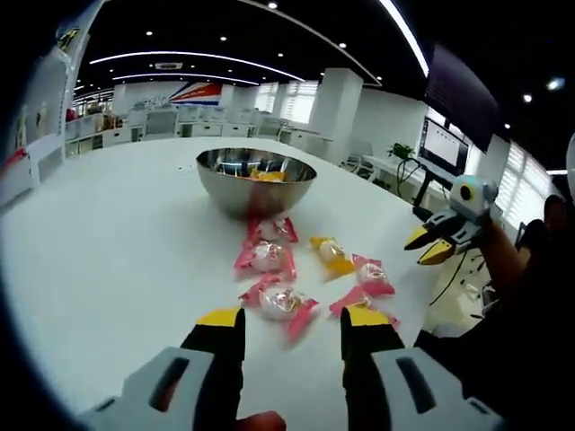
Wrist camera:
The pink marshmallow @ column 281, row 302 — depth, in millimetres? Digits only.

160

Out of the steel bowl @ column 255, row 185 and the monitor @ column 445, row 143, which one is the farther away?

monitor

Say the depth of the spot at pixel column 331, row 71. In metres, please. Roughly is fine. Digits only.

3.45

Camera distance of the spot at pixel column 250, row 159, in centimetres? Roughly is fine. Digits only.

37

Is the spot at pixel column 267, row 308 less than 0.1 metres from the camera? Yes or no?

No.

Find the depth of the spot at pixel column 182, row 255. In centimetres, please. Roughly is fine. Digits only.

20

